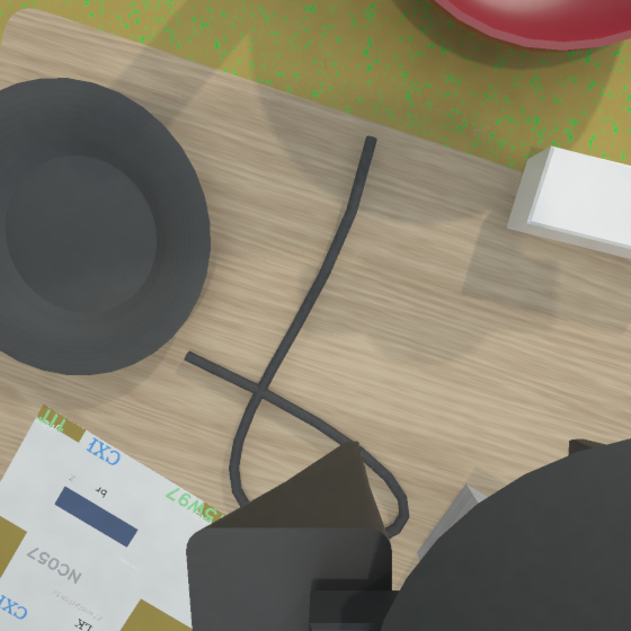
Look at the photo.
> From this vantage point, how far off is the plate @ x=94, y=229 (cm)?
19 cm.
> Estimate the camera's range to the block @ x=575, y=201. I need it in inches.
6 in.
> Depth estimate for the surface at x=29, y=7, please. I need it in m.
0.18 m.
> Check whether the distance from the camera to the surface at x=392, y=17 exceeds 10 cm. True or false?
True.
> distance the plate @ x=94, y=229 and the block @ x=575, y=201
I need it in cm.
24 cm.
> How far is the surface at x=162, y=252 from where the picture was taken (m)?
0.19 m.
